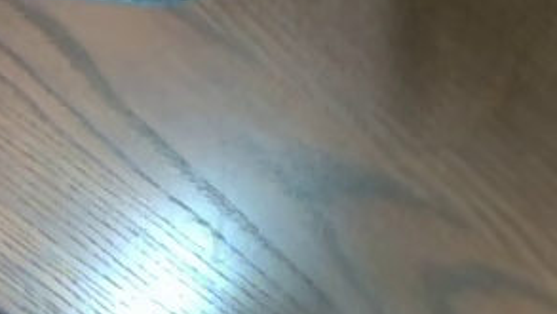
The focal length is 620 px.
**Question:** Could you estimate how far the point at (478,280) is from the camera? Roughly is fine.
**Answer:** 33 centimetres

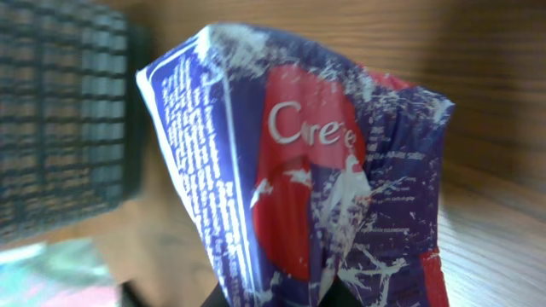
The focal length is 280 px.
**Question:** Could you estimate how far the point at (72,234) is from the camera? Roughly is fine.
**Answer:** 82 centimetres

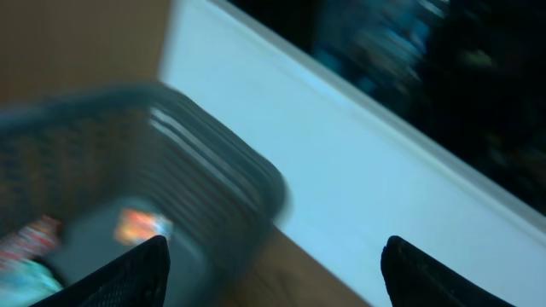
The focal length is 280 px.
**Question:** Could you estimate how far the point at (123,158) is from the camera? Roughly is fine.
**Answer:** 46 centimetres

